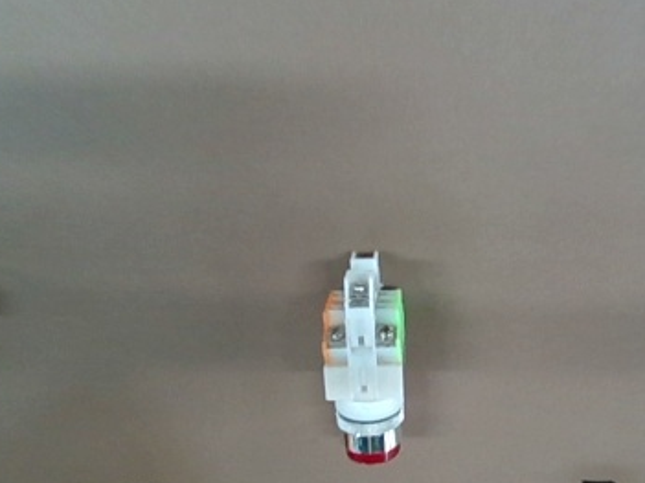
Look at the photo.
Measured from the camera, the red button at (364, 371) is 27.1 cm away.
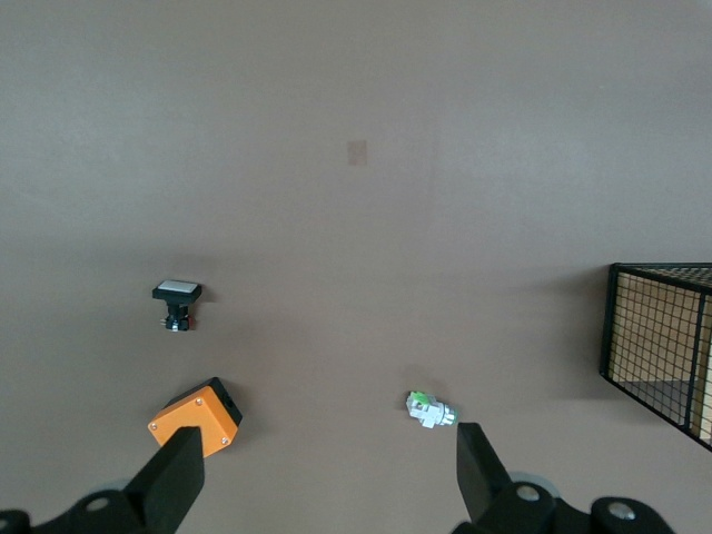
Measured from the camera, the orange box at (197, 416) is 51.5 cm away.
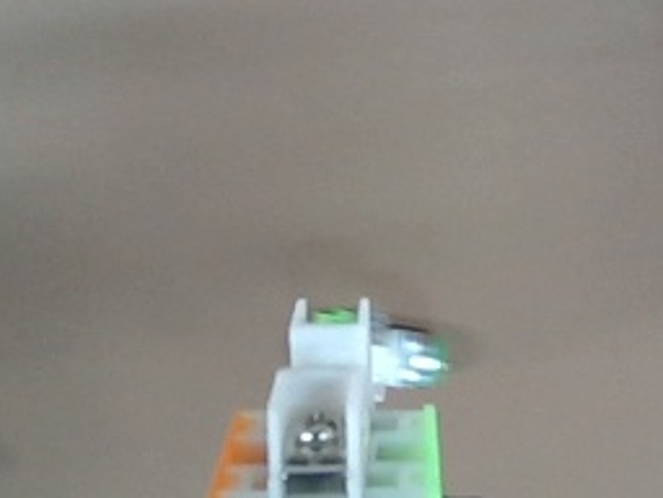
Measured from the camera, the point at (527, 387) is 52.6 cm away.
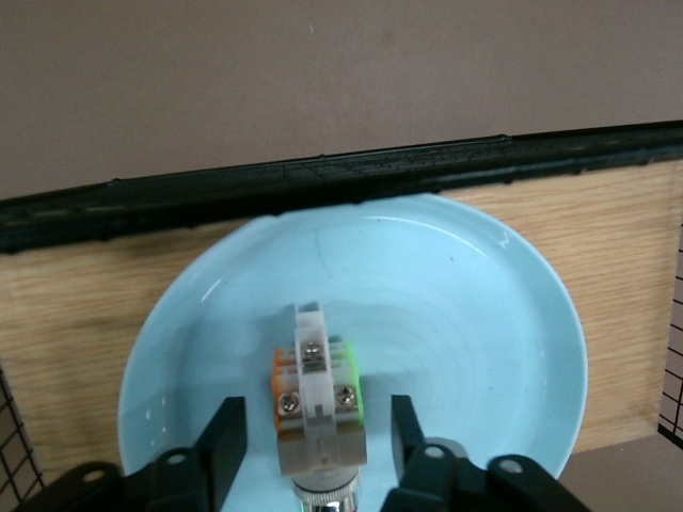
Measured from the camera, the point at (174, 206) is 14.6 cm away.
